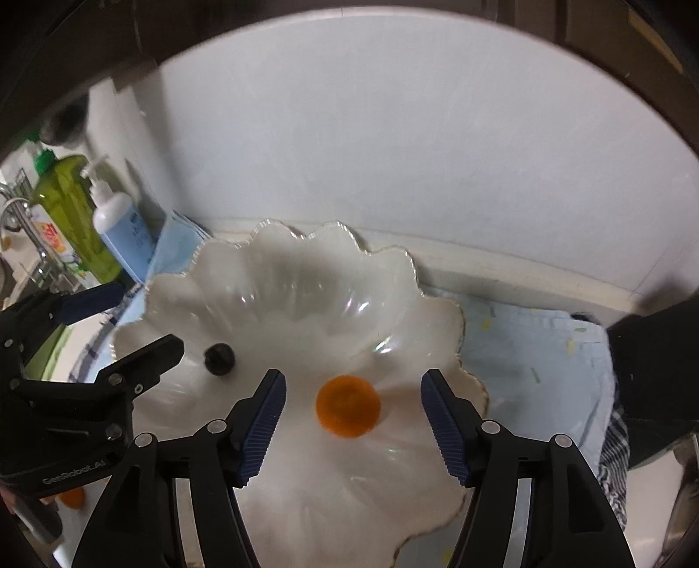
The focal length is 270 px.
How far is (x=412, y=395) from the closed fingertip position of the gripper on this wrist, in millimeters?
68

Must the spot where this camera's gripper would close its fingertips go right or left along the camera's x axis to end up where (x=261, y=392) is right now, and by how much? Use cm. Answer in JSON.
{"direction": "left", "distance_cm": 3.7}

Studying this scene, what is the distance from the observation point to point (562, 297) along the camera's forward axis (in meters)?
0.211

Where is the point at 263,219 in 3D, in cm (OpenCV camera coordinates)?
(-9.0, -8.2, 25.1)

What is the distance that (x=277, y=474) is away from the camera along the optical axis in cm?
16.2

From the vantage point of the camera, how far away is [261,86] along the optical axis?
0.139 meters

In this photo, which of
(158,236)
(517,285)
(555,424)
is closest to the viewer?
(555,424)

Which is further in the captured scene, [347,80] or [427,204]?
[427,204]

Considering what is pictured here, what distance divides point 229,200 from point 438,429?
26.2 cm

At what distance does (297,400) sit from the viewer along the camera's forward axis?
0.198m

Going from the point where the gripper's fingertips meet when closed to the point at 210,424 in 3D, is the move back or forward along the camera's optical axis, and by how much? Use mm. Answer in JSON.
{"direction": "back", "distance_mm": 57}

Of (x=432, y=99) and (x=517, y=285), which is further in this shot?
(x=517, y=285)

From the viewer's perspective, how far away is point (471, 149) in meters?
0.150

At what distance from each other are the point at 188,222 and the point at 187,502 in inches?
10.95

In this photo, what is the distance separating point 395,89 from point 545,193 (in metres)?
0.133

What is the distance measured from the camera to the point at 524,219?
7.11 inches

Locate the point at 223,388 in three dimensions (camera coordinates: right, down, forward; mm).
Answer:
(-111, 74, 203)

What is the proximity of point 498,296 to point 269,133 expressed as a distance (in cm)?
24.9

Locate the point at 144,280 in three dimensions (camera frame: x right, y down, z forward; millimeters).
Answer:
(-273, -28, 275)

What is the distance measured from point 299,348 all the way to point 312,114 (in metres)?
0.185

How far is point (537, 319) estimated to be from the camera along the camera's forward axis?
219 mm

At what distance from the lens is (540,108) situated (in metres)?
0.106

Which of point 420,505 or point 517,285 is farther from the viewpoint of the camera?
point 517,285

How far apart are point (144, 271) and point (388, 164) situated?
314mm

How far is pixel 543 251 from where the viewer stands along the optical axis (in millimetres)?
198

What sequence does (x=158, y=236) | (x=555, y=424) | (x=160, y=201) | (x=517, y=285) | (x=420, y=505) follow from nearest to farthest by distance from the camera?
(x=420, y=505), (x=555, y=424), (x=517, y=285), (x=160, y=201), (x=158, y=236)

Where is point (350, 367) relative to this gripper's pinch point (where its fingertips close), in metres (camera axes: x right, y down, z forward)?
(-0.004, 0.016, 0.081)
